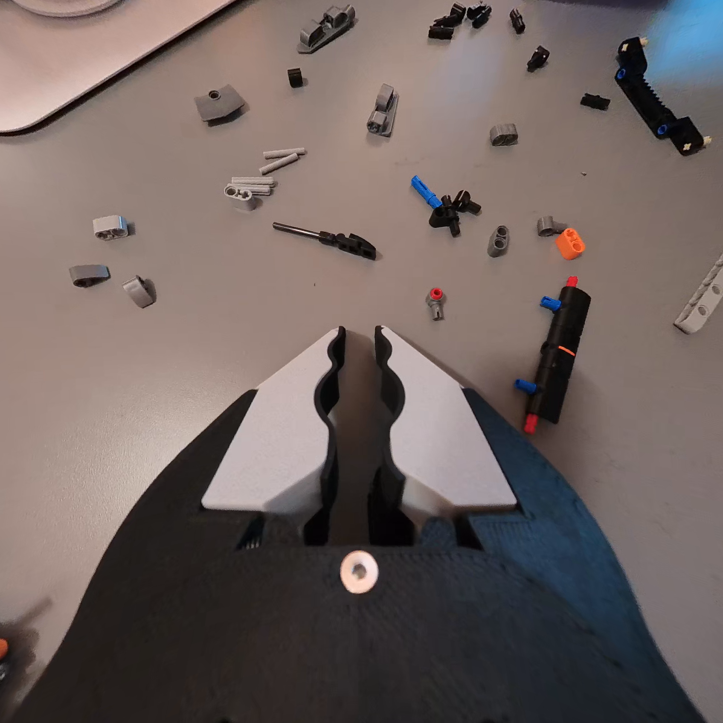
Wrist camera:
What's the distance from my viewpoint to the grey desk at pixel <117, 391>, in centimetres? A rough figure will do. 15cm
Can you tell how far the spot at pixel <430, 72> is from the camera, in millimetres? 199mm
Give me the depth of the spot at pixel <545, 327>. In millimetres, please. 161mm
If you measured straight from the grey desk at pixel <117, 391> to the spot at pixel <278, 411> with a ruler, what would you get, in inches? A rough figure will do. 4in
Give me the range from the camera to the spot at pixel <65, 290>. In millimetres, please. 155mm
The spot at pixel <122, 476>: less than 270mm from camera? yep
